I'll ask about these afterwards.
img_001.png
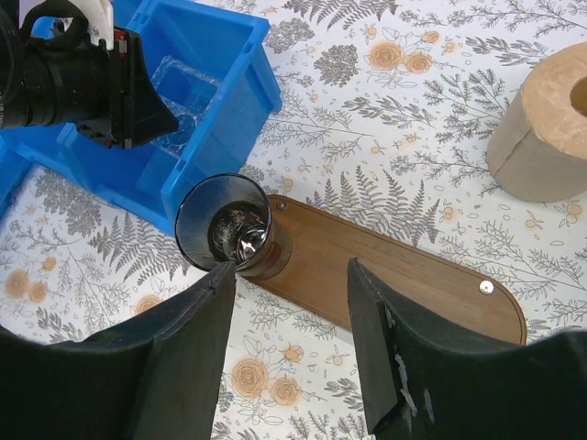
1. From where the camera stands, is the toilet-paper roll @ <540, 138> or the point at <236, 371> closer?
the toilet-paper roll @ <540, 138>
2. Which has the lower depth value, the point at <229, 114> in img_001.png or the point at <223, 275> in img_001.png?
the point at <223, 275> in img_001.png
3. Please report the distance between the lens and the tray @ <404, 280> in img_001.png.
34.9 cm
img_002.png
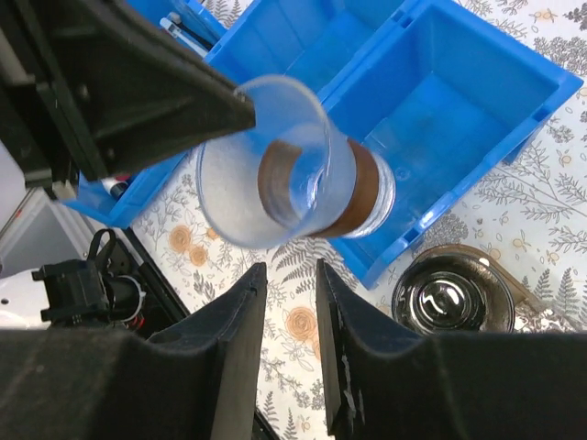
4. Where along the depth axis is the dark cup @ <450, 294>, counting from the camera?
29.8 cm
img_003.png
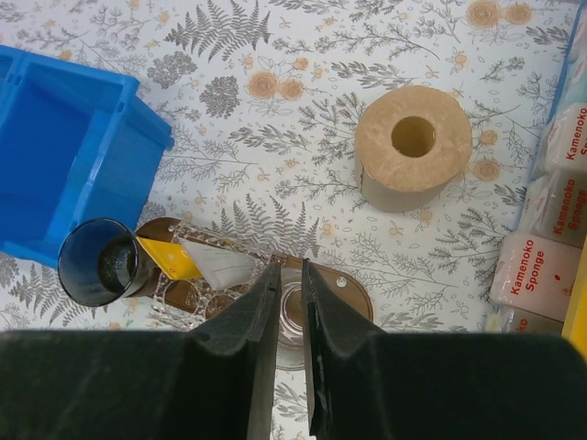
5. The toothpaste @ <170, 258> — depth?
29.4 cm
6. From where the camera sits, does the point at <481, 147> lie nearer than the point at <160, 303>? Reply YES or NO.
NO
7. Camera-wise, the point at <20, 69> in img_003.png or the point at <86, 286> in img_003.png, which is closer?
the point at <86, 286> in img_003.png
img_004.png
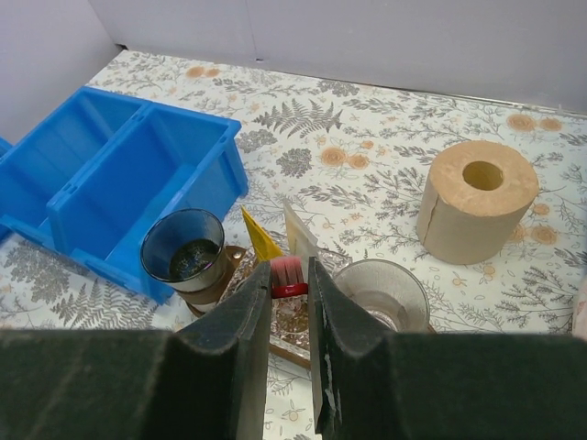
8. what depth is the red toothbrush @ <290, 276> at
14.0 cm
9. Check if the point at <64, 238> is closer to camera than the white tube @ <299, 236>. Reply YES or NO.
NO
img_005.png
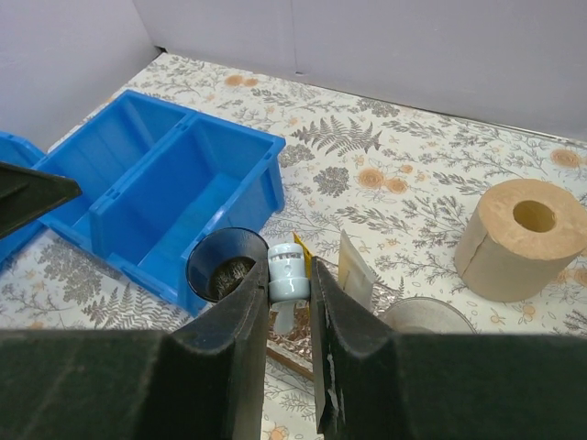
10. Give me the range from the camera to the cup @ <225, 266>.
39.4 cm
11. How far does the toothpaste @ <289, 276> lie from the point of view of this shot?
12.8 cm
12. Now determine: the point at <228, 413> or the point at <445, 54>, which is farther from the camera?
the point at <445, 54>
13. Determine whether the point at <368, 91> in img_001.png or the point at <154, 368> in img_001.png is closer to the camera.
the point at <154, 368> in img_001.png
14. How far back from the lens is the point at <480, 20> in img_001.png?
42.7 cm
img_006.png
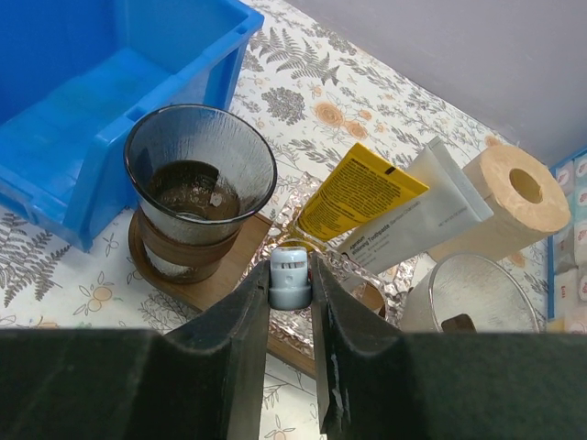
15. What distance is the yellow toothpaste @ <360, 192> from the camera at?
19.9 cm
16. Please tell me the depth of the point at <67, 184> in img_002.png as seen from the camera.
14.6 cm
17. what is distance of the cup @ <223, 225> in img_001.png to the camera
34.4 cm
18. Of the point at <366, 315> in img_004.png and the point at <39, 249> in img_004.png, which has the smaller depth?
the point at <366, 315> in img_004.png
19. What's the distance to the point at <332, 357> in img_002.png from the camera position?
8.7 cm
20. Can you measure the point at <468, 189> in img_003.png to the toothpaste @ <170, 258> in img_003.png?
33.6 cm
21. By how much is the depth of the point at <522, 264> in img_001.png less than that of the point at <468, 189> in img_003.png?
6.6 cm
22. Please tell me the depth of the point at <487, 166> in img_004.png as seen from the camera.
38.6 cm
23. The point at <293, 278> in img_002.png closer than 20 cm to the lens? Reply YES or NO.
NO
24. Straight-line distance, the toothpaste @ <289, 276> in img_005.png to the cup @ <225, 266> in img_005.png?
27.7 cm
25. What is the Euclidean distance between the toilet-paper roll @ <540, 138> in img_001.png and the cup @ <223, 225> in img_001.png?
27.6 cm
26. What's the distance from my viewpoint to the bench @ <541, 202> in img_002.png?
36.3 cm
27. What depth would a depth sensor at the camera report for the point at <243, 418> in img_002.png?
8.7 cm
